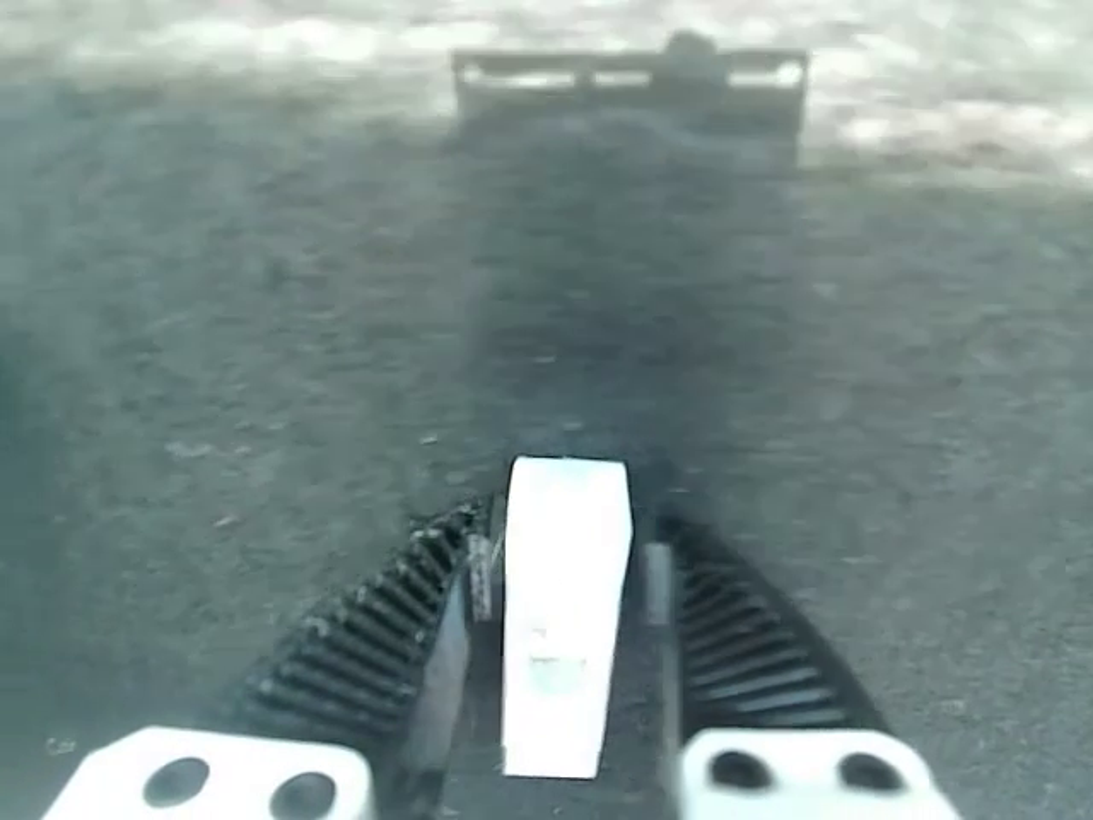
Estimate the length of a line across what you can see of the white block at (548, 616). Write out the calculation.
True size ≈ 1.7 cm
Edge pixels: (504, 615), (618, 620)
Size in pixels = √((618 − 504)² + (620 − 615)²) = 114 px
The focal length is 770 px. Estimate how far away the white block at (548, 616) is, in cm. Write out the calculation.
Depth = focal length × true size / size in pixels = 770 × 1.7 / 114 = 11.5 cm
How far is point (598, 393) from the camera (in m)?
0.107
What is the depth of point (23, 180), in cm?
9.2
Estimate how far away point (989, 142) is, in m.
0.086
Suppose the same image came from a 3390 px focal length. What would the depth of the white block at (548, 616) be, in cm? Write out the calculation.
Depth = focal length × true size / size in pixels = 3390 × 1.7 / 114 = 50.6 cm
